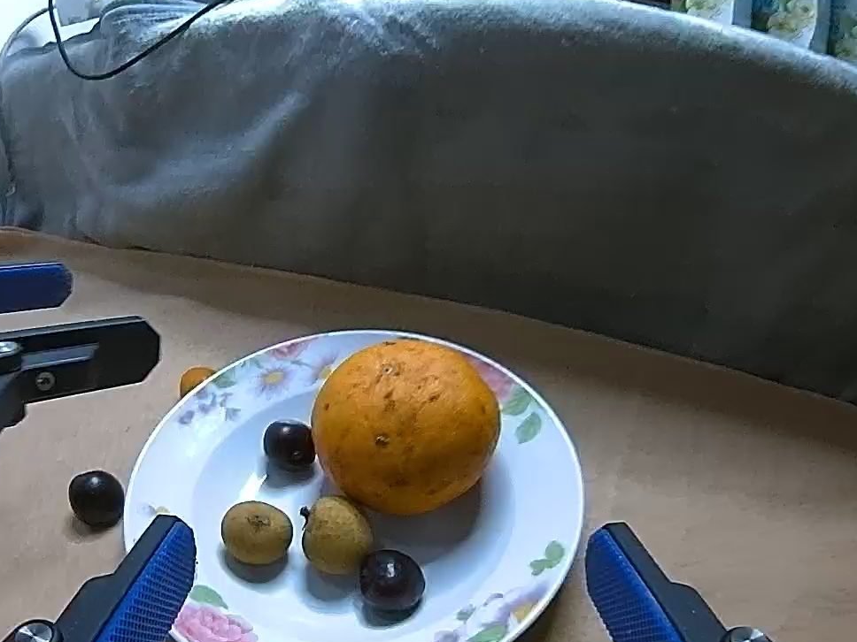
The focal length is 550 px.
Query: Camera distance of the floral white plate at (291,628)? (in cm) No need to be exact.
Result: 17
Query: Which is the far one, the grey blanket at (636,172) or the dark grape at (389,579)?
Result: grey blanket
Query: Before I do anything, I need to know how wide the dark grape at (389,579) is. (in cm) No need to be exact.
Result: 2
